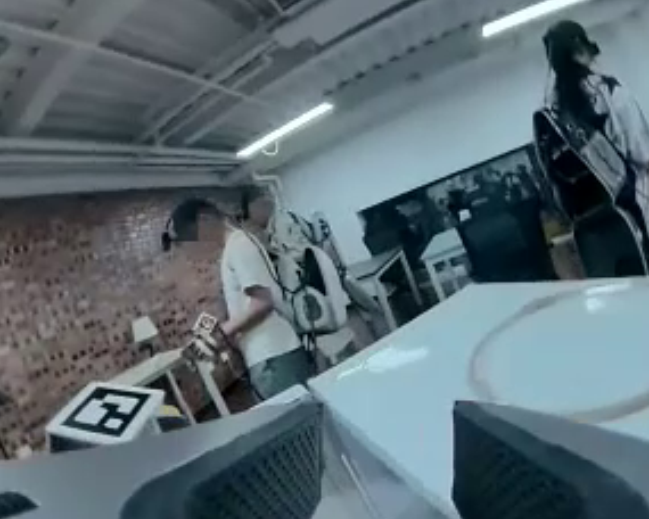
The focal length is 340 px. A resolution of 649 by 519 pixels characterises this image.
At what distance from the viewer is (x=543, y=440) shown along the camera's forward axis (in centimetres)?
7.1

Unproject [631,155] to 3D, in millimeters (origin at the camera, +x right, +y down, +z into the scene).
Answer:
(1062, -356, 879)

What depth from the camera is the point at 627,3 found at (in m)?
2.158

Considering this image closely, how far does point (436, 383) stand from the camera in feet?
0.877

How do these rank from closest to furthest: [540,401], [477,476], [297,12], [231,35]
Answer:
[477,476] < [540,401] < [297,12] < [231,35]

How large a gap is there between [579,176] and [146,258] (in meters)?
3.744

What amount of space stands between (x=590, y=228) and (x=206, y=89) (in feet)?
9.915

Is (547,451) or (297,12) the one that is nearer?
(547,451)

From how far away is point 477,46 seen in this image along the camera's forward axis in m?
3.134

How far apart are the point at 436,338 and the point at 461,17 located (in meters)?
3.874

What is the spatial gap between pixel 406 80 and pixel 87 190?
11.495 feet

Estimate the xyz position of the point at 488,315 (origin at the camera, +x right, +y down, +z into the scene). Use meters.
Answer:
(0.175, 0.063, 0.343)

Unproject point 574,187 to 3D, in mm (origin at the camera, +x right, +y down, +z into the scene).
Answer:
(956, -271, 1088)

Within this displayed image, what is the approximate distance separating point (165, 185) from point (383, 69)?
283.5 centimetres

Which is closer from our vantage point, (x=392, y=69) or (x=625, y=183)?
(x=625, y=183)

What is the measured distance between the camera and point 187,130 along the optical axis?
3.449 metres

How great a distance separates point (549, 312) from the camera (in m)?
0.270

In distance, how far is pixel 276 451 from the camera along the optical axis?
0.088 m

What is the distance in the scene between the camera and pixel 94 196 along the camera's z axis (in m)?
3.176

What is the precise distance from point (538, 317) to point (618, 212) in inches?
42.76

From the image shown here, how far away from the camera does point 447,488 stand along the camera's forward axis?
0.526 feet

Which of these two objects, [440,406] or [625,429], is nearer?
[625,429]

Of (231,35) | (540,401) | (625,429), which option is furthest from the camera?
(231,35)
